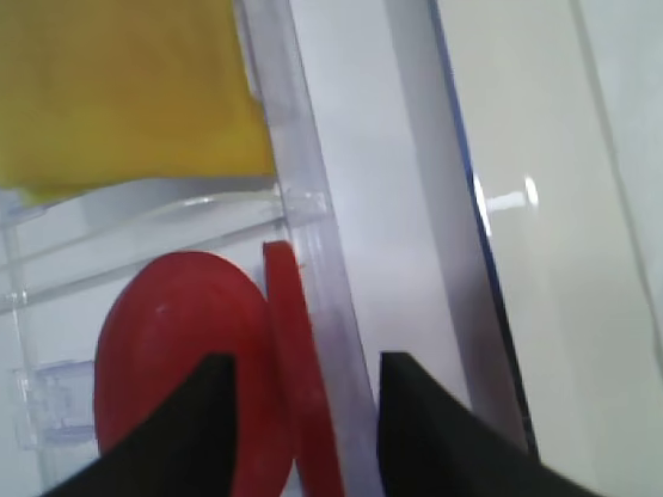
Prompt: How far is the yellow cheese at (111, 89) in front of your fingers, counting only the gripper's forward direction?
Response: Something like 7.2 cm.

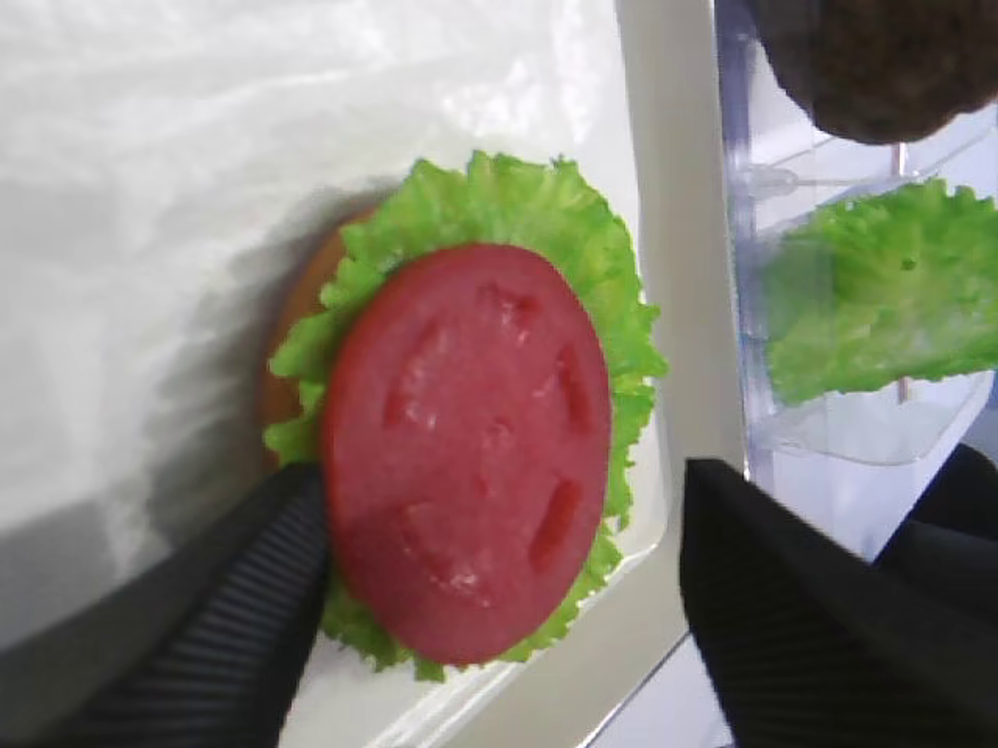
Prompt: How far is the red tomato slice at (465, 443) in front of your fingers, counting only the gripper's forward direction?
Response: Something like 3.0 cm.

